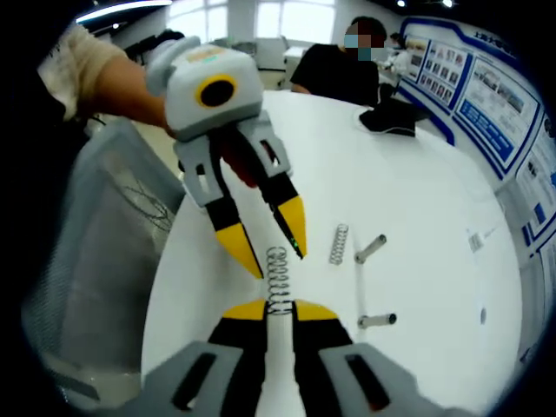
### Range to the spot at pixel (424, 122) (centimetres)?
~205.6 cm

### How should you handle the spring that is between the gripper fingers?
Grip it gently, without bending the coils.

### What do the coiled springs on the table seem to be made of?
The coiled springs seem to be made of metal wire.

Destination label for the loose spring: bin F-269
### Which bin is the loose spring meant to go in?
The loose spring is meant to go in bin F-269.

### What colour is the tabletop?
The tabletop is white.

